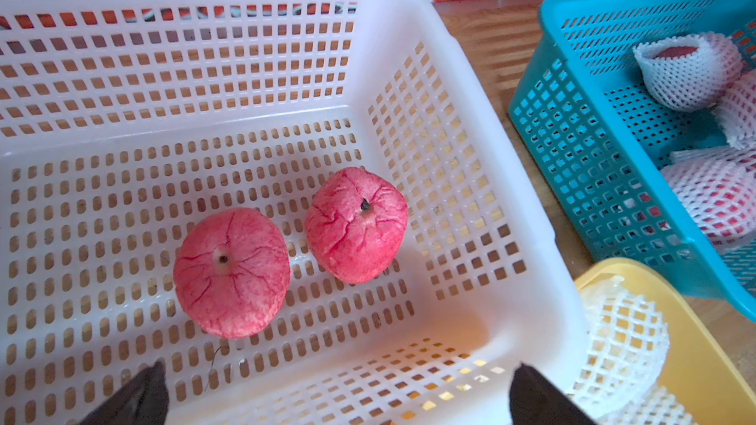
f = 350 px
Of the yellow tray at (731,414) and the bare pinkish-red apple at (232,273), which one is farther from the gripper's fingertips?
Answer:
the yellow tray
The bare pinkish-red apple is fixed in place; which horizontal direction should the teal basket at (601,137) be shifted to reach it?
Answer:
left
Compared with the gripper, is the white basket at (91,109) farther left?
Answer:
yes
Take the yellow tray at (731,414) as the reference point: in the frame, is the white basket at (91,109) up or down from it?
Answer:
up
